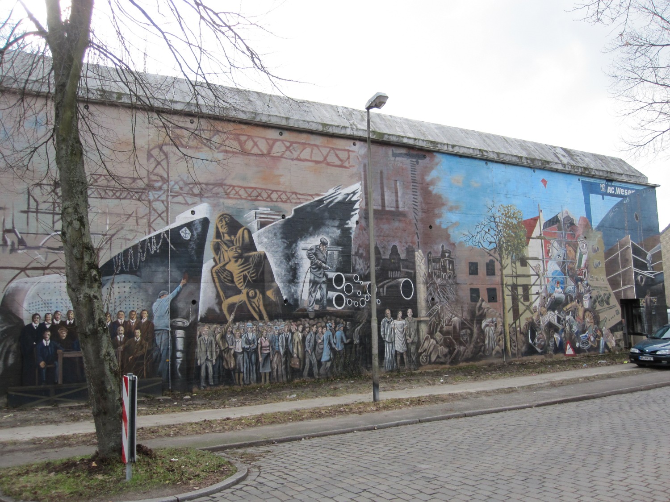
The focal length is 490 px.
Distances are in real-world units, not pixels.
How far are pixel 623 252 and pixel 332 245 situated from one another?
1557 centimetres

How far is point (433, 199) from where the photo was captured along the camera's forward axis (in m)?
17.9

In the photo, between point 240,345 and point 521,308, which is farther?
point 521,308

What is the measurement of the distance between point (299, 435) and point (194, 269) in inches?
262

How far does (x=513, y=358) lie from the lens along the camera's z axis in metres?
19.2

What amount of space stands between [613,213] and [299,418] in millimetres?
19711

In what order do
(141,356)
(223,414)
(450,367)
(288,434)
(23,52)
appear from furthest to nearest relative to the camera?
(450,367) → (141,356) → (223,414) → (288,434) → (23,52)

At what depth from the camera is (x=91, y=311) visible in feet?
20.4

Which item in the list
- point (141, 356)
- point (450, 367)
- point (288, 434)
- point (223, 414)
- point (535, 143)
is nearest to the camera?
point (288, 434)

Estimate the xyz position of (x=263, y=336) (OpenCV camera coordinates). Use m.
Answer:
(-2.10, 2.52, 14.35)

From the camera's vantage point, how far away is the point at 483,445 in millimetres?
7457

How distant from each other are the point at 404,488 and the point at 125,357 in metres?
9.31

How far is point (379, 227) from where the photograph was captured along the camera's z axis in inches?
655

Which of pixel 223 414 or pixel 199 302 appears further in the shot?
pixel 199 302

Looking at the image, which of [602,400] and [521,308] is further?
[521,308]

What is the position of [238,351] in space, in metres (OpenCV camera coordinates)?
(-2.75, 2.87, 13.95)

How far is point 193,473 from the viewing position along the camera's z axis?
236 inches

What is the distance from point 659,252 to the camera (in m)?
24.2

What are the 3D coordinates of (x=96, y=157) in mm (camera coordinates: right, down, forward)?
(-6214, -2430, 12695)

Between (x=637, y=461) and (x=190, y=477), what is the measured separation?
5.62m

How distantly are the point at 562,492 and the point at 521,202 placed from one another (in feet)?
54.7

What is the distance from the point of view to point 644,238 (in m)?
23.9

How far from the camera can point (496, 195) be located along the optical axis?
19.6 m
